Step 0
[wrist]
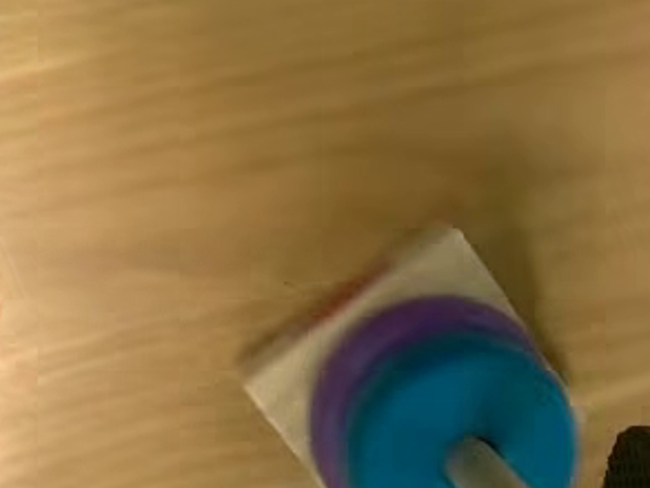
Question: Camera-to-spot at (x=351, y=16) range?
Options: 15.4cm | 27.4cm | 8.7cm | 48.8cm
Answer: 27.4cm

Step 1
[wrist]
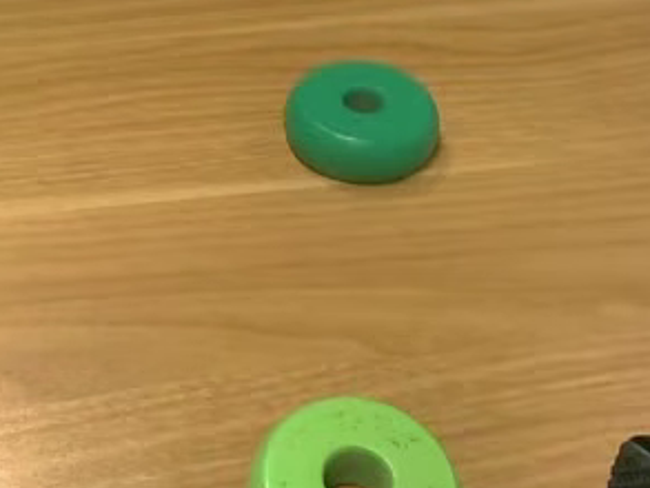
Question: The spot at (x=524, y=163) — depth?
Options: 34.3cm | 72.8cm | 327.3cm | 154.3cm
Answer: 34.3cm

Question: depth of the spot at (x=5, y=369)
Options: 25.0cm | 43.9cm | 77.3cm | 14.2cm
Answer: 25.0cm

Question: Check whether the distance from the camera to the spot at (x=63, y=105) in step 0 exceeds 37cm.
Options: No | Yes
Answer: No

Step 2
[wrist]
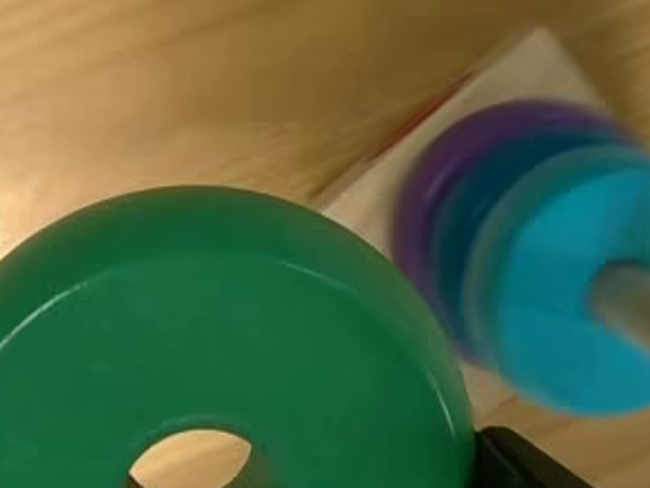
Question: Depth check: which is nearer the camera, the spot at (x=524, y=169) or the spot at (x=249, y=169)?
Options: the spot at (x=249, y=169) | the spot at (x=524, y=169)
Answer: the spot at (x=524, y=169)

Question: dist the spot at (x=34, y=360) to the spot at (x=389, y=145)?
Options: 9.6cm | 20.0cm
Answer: 20.0cm

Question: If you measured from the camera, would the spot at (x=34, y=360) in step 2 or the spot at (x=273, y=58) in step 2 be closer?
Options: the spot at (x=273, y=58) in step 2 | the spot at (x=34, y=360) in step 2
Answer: the spot at (x=34, y=360) in step 2

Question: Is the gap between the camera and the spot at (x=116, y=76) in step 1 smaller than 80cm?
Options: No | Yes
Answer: Yes

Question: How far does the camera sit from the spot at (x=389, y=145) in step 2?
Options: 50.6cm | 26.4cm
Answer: 26.4cm

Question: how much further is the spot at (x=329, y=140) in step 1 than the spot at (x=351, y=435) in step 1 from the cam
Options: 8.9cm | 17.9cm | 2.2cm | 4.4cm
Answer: 8.9cm

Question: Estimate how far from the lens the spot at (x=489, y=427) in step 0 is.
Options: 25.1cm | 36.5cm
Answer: 25.1cm

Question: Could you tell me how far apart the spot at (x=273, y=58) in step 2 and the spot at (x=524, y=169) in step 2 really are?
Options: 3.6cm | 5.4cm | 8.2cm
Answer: 8.2cm

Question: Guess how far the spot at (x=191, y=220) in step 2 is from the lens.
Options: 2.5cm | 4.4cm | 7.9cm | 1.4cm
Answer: 7.9cm

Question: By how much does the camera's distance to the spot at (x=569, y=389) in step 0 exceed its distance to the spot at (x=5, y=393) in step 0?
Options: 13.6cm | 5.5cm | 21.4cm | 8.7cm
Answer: 5.5cm

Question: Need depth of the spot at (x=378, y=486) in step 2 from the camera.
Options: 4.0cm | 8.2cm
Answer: 8.2cm

